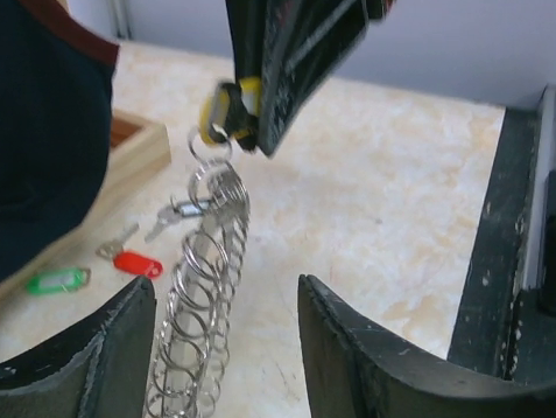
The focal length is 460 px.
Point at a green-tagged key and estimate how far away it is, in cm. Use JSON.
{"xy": [69, 279], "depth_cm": 40.3}
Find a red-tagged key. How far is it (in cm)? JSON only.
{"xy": [128, 262], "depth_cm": 41.5}
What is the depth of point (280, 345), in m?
0.35
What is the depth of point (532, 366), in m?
0.32
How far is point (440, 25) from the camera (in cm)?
63.1
